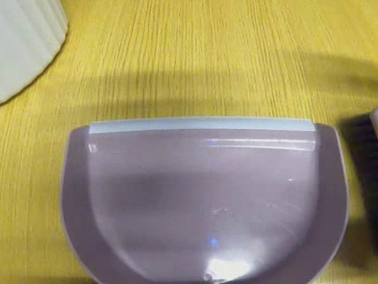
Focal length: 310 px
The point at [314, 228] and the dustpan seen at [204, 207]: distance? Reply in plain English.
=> Roughly 62 mm.
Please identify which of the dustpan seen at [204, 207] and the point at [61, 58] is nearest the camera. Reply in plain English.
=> Closer: the dustpan seen at [204, 207]
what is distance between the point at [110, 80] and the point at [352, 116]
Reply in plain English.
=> Roughly 167 mm.
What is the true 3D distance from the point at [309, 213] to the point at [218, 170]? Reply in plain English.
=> Somewhere around 57 mm.
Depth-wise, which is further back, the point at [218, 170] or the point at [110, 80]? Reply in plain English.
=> It would be the point at [110, 80].
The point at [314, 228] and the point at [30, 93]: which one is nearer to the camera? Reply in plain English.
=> The point at [314, 228] is closest.
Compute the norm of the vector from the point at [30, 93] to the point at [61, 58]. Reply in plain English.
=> About 39 mm, straight-line.
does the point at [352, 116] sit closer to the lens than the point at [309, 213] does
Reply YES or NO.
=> NO
